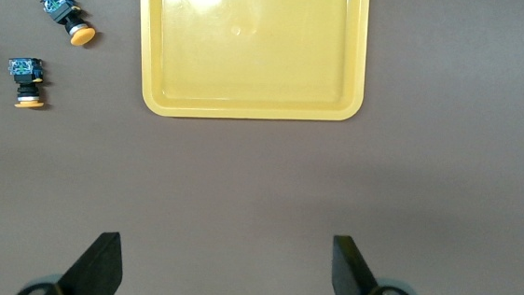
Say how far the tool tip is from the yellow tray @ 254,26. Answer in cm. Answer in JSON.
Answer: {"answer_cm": 43.9}
